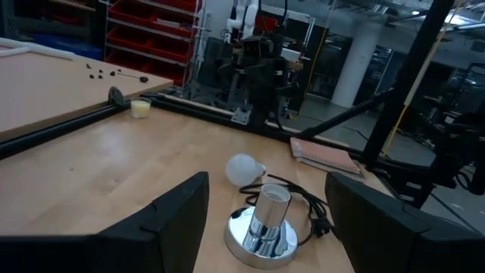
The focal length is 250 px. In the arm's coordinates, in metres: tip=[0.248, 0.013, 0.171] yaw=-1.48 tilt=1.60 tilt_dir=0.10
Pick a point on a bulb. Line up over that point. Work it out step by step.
Bulb: pixel (245, 169)
Going straight down, the gripper lands: below the image
Offset right in the image ≈ 0.026 m
Offset up in the image ≈ 0.300 m
Image right, in the arm's axes = (cos(yaw), sin(yaw)) = (cos(-1.48), sin(-1.48)) = (0.091, -0.996)
Image up, in the arm's axes = (-sin(yaw), cos(yaw)) = (0.996, 0.091)
Move = offset right × image right + offset up × image up = 0.026 × (0.091, -0.996) + 0.300 × (0.996, 0.091) = (0.301, 0.001) m
Goal = tip + move = (0.248, 0.013) + (0.301, 0.001) = (0.549, 0.014) m
Length of the move = √(0.301² + 0.001²) = 0.301 m
Lined up to begin with (within 0.02 m)? 0.301 ≥ 0.02, so no
